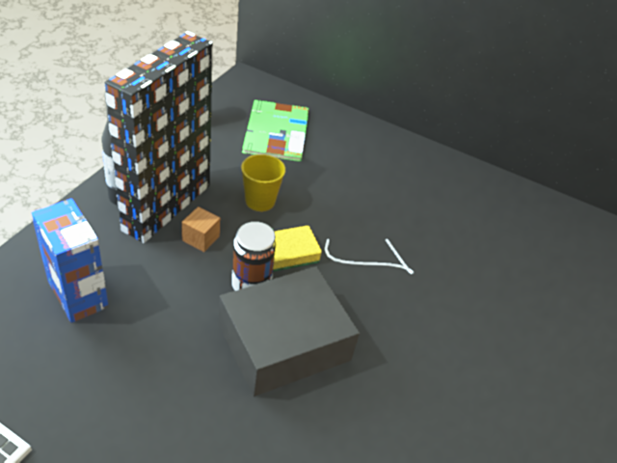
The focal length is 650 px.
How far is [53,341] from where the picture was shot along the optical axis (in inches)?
39.33

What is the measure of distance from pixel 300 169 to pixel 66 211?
0.529 meters

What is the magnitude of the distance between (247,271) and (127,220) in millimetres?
252

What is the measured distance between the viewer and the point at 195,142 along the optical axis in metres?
1.162

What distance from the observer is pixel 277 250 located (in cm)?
114.9

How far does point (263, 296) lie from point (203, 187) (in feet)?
1.125

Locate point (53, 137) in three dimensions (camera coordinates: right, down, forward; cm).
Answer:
(-101.8, -37.5, 258.1)

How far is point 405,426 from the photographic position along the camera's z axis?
0.975 metres

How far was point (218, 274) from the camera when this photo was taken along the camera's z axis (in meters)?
1.134

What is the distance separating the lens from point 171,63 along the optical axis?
1.008 meters

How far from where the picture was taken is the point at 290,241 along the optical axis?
3.832 ft

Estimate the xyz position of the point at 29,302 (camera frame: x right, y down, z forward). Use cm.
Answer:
(-45.1, 11.4, 104.4)

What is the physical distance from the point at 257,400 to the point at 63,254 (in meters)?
0.355

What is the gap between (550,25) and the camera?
121.6 centimetres

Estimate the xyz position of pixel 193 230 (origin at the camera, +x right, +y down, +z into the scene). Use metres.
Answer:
(-0.203, -0.002, 1.142)

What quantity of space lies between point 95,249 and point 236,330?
23.9cm

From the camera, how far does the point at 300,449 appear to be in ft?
3.045
